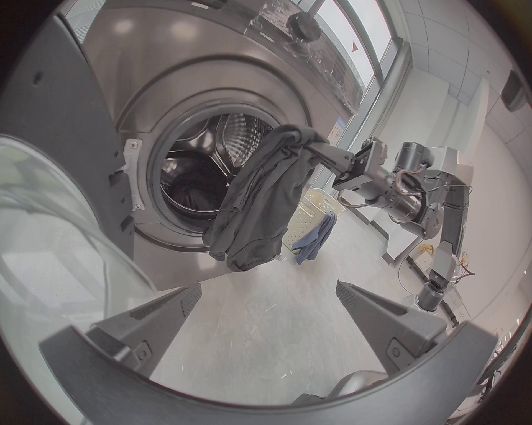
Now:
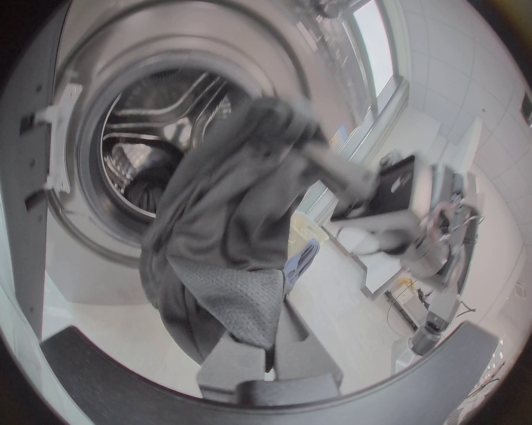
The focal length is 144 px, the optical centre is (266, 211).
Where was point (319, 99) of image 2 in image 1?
[315, 106]
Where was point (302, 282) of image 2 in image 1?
[325, 250]
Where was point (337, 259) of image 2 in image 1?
[358, 228]
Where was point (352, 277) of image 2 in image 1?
[374, 245]
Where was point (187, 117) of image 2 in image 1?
[207, 128]
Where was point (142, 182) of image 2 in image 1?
[180, 186]
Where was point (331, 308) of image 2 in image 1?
[353, 274]
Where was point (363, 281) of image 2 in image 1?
[385, 248]
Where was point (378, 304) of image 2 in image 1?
[400, 271]
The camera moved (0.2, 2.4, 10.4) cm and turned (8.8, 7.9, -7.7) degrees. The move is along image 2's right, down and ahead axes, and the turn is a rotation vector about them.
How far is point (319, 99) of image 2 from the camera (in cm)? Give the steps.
In image 1: (315, 106)
Lens distortion: too large to triangulate
Estimated depth ≈ 20.6 cm
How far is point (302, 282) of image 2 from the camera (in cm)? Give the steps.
In image 1: (325, 250)
Lens distortion: too large to triangulate
Estimated depth ≈ 95.0 cm
